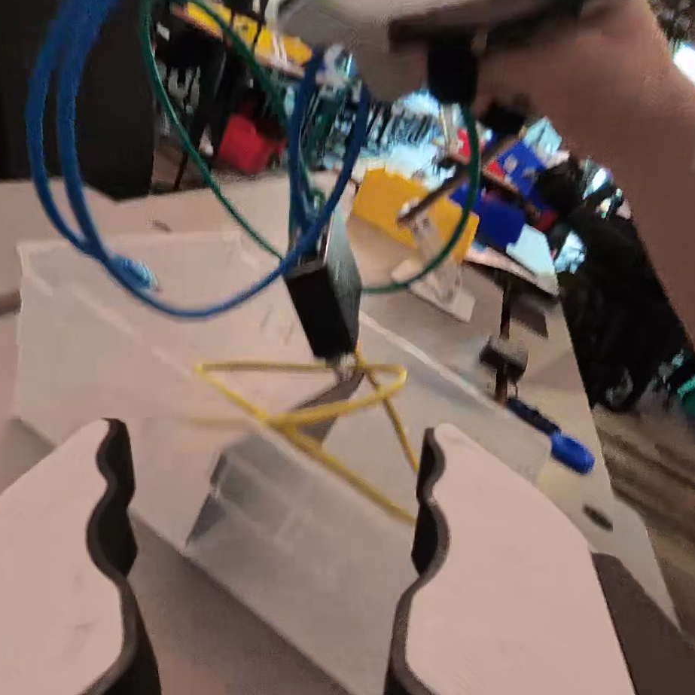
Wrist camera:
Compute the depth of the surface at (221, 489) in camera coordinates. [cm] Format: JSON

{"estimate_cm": 27.6}

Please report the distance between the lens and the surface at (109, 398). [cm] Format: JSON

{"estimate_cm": 28.9}

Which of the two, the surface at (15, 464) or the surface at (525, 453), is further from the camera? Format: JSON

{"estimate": "surface at (525, 453)"}

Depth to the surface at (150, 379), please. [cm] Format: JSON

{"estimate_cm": 27.4}

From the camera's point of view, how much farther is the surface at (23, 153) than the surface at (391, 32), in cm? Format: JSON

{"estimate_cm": 53.0}

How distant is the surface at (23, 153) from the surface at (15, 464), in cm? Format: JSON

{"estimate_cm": 64.6}

